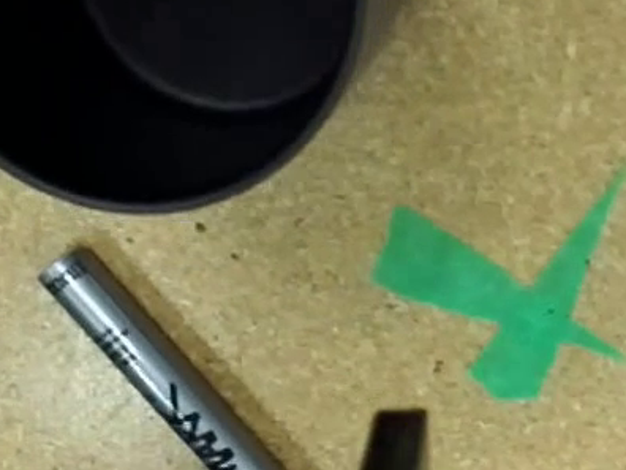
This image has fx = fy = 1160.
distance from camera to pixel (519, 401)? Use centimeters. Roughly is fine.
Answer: 32
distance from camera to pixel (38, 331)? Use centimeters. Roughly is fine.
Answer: 34
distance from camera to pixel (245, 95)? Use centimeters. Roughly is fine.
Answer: 31
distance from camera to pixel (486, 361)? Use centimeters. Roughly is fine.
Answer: 32
